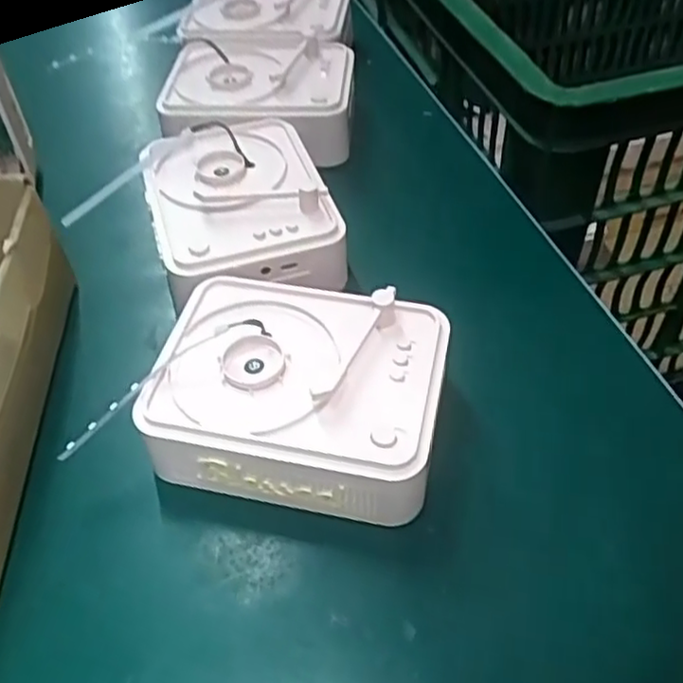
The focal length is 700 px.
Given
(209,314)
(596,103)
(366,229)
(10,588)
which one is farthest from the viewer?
(366,229)

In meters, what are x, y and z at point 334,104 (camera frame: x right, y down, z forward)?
(-0.004, -0.152, 0.447)

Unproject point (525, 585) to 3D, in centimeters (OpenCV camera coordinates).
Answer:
(7.5, 10.0, 28.5)

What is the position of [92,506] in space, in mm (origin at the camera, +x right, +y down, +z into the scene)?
(-112, 74, 312)

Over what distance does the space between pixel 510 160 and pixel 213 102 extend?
20.2 cm

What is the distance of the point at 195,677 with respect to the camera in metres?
0.262

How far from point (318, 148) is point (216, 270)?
146 millimetres

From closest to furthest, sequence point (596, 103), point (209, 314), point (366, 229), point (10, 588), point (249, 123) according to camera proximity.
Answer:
point (10, 588) < point (209, 314) < point (596, 103) < point (249, 123) < point (366, 229)

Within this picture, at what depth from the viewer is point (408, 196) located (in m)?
0.474

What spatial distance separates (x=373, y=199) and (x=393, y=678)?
31.3cm

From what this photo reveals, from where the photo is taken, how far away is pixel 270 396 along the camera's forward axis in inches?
11.82

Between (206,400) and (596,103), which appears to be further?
(596,103)

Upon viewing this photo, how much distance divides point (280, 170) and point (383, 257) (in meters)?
0.111

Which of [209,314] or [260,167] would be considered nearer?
[209,314]

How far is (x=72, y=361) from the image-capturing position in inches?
14.65

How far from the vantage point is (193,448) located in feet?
0.939

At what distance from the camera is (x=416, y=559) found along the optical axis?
0.965 feet

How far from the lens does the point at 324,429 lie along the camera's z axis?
0.939 ft

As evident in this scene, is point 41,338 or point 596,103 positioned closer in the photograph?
point 41,338

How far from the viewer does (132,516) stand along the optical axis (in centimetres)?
30.8

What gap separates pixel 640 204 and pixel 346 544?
0.311 metres

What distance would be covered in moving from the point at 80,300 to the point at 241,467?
16.7 cm

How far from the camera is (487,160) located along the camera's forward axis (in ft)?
1.616
